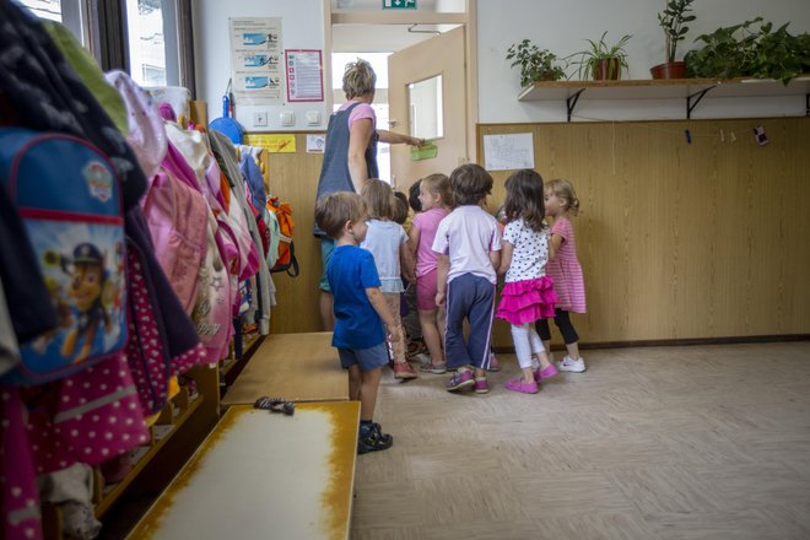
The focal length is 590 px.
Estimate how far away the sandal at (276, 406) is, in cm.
171.2
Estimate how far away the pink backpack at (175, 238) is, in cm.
110.7
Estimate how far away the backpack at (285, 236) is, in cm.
291.0
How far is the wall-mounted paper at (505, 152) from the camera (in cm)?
377.3
